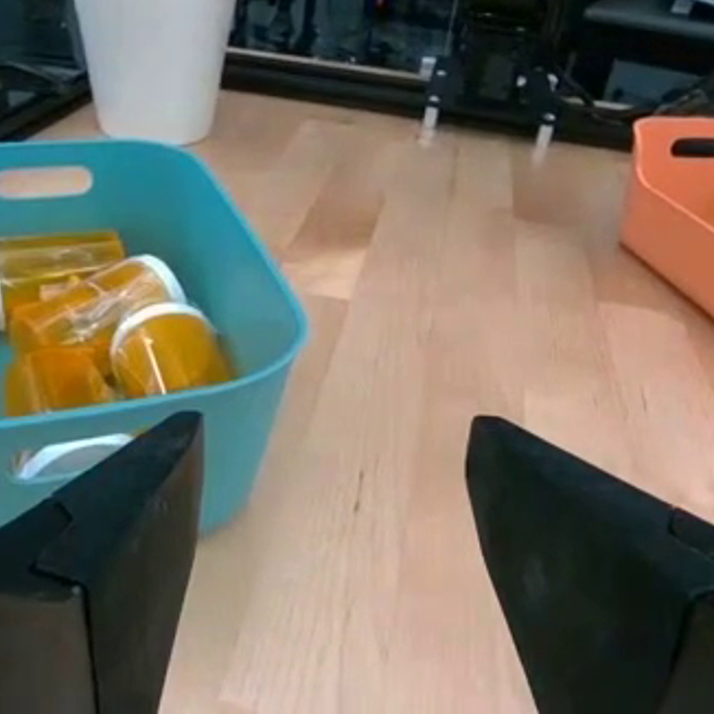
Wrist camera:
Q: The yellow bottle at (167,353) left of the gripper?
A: yes
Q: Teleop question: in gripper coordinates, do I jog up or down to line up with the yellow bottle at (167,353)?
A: down
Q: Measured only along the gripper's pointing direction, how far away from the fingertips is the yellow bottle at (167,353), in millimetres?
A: around 173 millimetres
